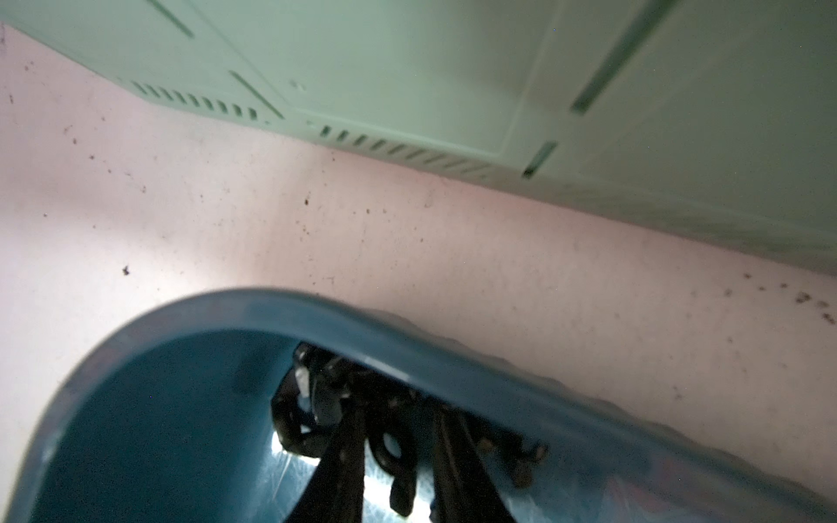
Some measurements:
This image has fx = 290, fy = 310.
Q: How far left/right, up/down and in/out from the fingertips is the black wing nut at (x=393, y=447)?
A: Left by 0.004 m, down by 0.014 m, forward by 0.003 m
